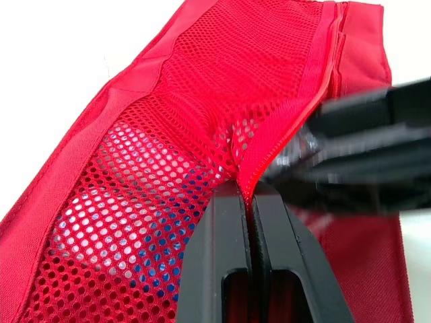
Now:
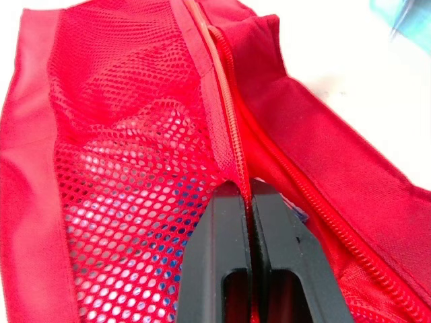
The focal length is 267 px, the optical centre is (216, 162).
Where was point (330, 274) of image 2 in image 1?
on the gripper
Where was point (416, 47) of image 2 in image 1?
out of view
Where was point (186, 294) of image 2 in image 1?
on the gripper
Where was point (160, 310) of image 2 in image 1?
out of view
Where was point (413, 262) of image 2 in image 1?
out of view
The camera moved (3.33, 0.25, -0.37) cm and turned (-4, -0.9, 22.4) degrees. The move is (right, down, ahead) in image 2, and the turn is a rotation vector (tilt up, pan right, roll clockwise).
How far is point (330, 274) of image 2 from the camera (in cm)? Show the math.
In image 1: it moves with the camera, so can't triangulate
Estimated depth ~ 5.8 cm
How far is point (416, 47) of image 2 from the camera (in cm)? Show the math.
In image 1: out of view, so can't triangulate
Estimated depth ~ 14.5 cm
